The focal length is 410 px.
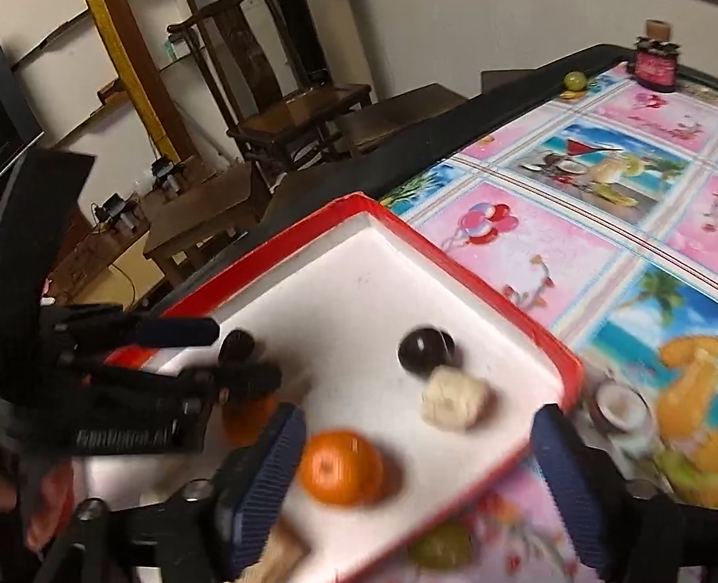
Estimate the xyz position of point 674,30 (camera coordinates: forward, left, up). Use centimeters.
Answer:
(70.2, -85.4, 77.1)

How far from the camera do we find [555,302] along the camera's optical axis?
8.35 inches

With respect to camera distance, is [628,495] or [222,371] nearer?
[628,495]

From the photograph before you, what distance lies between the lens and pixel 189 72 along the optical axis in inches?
62.36

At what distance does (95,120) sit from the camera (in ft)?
4.797

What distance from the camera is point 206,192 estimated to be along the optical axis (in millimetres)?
1161

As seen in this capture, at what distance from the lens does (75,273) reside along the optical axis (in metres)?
1.463

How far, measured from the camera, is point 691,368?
0.154 metres

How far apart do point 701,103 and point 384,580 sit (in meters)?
0.552

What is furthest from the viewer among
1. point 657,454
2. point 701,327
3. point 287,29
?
point 287,29

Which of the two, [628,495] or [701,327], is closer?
[628,495]

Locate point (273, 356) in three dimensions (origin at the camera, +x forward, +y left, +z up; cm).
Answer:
(24.3, 5.3, -3.9)

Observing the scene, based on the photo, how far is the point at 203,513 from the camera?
2.77 inches

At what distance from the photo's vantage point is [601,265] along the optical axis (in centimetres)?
21.6

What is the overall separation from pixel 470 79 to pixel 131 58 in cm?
150.5

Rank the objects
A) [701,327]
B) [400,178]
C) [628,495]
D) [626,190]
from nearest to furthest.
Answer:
[628,495], [701,327], [626,190], [400,178]

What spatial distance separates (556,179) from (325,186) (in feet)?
0.666

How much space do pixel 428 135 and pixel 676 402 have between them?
32.7 cm

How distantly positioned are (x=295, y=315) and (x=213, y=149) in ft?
6.279

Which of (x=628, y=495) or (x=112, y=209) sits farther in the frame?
(x=112, y=209)

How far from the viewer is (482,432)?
0.174 metres

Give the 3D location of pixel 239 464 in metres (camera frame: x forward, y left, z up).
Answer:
(0.085, 0.029, -0.039)

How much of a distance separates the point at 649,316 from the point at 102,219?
2006 millimetres
